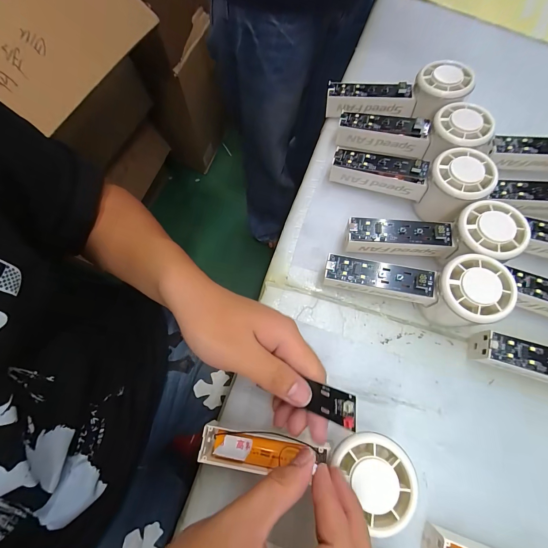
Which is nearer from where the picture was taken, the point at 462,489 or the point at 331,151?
the point at 462,489

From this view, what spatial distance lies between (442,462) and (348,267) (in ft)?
0.609

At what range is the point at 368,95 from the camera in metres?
0.326

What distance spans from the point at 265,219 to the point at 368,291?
75.8 centimetres

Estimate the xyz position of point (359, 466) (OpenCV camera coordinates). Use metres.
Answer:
(0.057, 0.128, 0.190)

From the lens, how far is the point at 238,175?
102.2 cm

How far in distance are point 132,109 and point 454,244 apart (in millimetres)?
805

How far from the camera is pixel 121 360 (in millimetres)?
390

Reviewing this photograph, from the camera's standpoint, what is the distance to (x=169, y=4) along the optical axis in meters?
0.947

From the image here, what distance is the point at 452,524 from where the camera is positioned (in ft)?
0.752

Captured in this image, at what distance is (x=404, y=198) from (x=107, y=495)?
1.593 ft

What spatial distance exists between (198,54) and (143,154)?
13.50 inches

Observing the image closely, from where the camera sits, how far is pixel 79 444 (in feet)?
1.069

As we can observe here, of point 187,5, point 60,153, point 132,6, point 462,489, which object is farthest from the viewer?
point 187,5

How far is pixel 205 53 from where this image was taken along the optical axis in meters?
0.824

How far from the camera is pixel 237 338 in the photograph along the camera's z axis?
189mm

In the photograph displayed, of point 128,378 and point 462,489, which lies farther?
point 128,378

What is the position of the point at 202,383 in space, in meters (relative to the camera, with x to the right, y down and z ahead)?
(-0.102, 0.156, 0.406)

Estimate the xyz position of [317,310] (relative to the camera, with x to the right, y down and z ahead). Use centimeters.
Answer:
(4.4, 3.7, 28.2)

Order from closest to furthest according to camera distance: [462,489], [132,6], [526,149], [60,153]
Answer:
[462,489] → [60,153] → [526,149] → [132,6]

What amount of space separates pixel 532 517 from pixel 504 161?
0.345 meters

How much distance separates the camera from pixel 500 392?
26.5cm

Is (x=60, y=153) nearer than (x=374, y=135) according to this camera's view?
Yes
